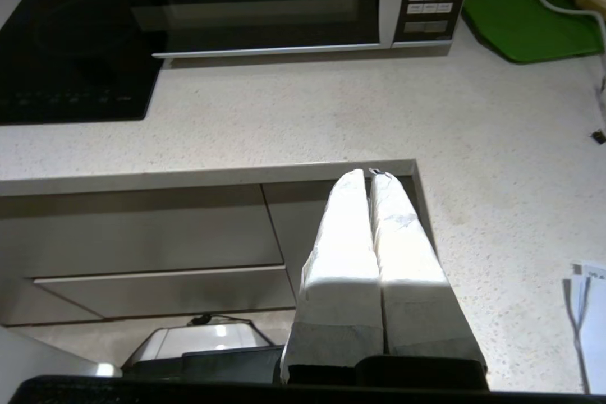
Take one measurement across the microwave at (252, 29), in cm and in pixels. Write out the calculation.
True span ≈ 47.5 cm
Edges: (141, 29), (454, 29)
Span in pixels = 454 - 141 = 313 px
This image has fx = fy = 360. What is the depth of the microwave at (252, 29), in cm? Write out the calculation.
Distance = focal length × true span / span in pixels = 360 × 47.5 / 313 = 54.6 cm
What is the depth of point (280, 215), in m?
0.624
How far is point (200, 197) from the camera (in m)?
0.562
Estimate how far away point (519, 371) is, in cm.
35.6
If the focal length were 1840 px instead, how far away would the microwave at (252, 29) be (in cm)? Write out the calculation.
Distance = focal length × true span / span in pixels = 1840 × 47.5 / 313 = 279.2 cm
